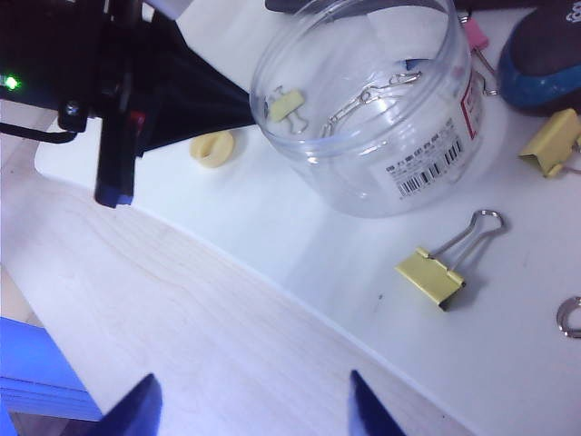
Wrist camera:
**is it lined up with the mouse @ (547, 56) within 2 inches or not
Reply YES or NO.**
NO

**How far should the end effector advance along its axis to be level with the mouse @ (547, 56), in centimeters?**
approx. 11.8 centimeters

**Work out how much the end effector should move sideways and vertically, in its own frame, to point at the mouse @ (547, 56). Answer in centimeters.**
right: 10.9 centimeters and up: 4.9 centimeters

